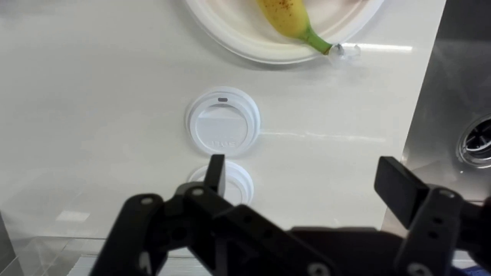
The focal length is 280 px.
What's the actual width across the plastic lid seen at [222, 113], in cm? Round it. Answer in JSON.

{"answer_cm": 9}

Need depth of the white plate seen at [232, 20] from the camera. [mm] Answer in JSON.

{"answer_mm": 295}

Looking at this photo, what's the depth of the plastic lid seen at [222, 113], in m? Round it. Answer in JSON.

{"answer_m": 0.33}

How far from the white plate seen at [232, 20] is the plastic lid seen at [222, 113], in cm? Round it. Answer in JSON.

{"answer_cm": 10}

